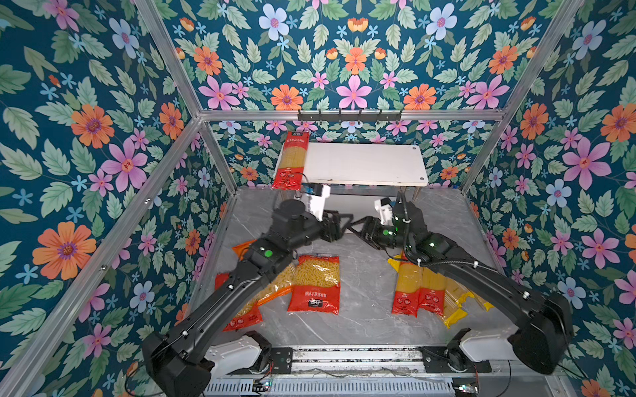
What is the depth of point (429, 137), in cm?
105.3
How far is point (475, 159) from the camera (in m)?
1.12
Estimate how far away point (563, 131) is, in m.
0.73
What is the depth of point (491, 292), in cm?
47.2
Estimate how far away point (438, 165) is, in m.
1.16
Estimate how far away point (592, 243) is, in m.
0.66
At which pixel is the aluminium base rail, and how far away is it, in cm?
(329, 359), 77.0 cm
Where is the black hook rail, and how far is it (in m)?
(320, 117), 0.938 m
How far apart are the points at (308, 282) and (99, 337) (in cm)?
55.7
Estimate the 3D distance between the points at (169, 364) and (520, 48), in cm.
121.2
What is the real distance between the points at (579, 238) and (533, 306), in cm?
44.0
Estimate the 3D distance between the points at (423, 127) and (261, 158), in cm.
73.2
